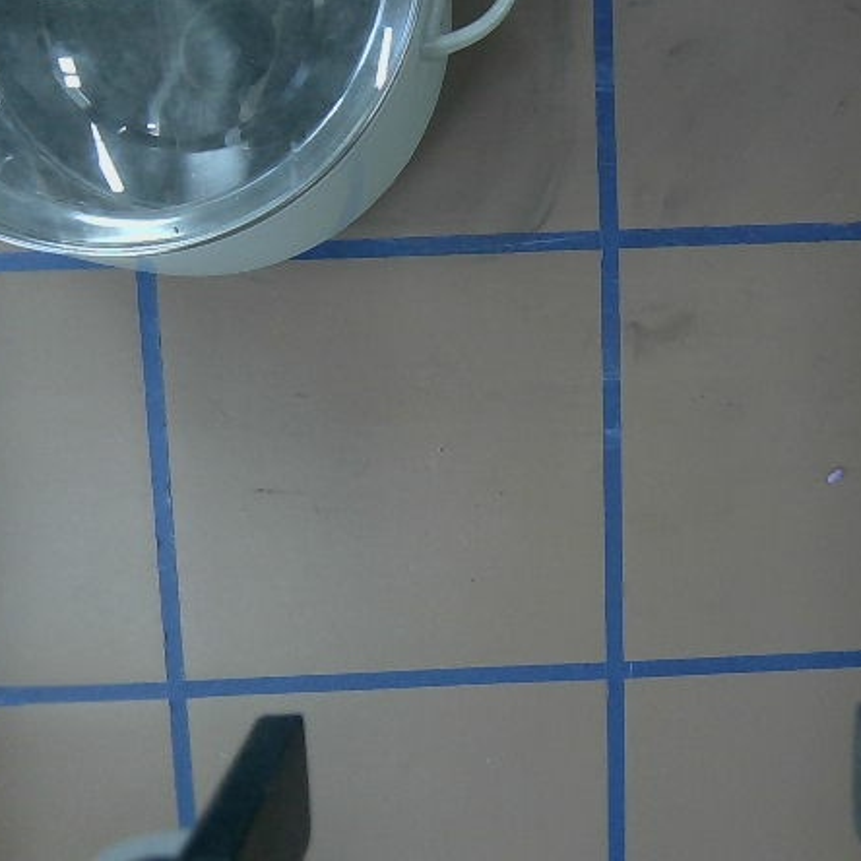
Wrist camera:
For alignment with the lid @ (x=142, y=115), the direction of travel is left.
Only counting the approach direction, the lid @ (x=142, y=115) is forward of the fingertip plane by 27.2 centimeters.
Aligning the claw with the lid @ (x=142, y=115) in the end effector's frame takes 18.2 centimeters left and 16.4 centimeters up.
